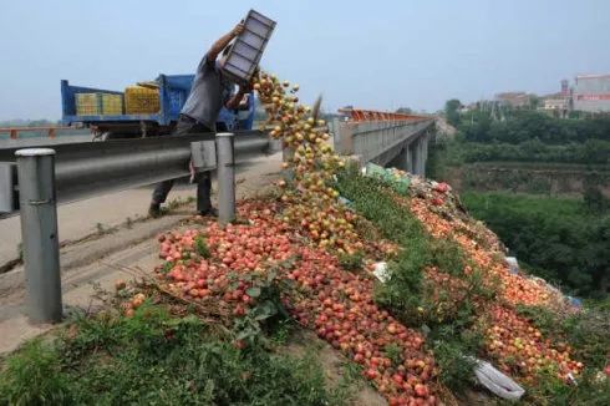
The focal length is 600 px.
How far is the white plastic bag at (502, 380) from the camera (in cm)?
395.3
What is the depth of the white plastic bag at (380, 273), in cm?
498.0
